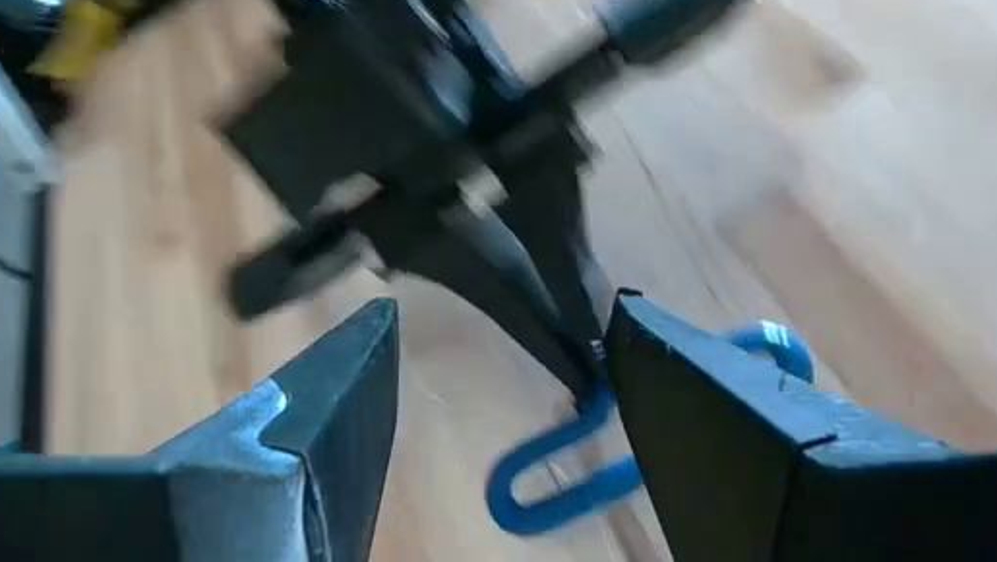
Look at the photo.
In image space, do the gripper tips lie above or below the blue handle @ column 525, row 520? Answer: above
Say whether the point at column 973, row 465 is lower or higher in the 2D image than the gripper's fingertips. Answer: lower
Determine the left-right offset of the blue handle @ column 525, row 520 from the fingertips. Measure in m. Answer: right 0.012 m
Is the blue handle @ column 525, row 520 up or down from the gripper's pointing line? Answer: down
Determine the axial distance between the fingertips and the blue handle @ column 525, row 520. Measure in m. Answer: roughly 0.049 m
